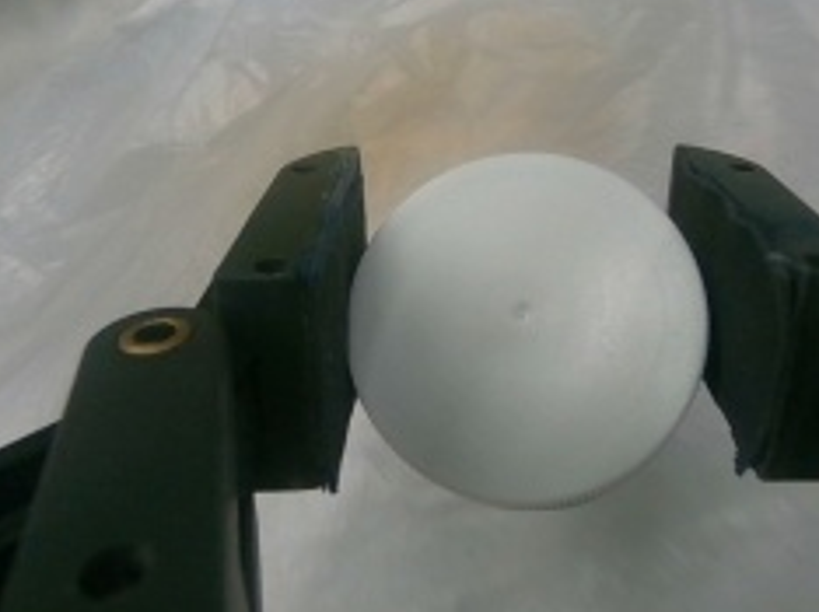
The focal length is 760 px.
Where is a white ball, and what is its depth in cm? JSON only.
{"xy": [530, 309], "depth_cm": 9.3}
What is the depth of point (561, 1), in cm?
23.0
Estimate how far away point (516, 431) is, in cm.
9.0
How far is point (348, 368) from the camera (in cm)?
9.7
